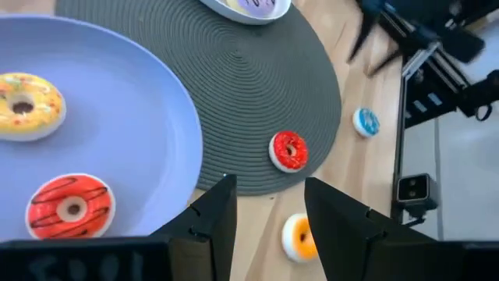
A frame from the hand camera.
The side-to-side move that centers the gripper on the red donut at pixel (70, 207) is 5.5 in to the left.
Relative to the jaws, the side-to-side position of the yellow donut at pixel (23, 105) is 7.0 in to the left.
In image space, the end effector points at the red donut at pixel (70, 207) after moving down.
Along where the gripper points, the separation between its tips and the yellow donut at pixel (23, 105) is 3.3 in.
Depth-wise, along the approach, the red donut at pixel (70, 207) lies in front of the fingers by 2.2 in.
